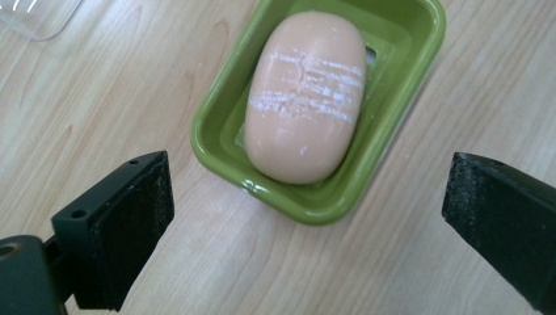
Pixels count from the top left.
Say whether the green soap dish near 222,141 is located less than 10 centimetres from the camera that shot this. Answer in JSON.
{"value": false}
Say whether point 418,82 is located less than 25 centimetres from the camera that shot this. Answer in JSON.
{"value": true}
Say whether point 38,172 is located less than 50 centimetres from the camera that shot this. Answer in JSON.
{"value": true}
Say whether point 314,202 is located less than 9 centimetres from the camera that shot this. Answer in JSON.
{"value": false}
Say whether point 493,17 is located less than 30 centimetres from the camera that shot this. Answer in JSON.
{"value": true}
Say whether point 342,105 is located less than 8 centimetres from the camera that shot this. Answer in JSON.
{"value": false}
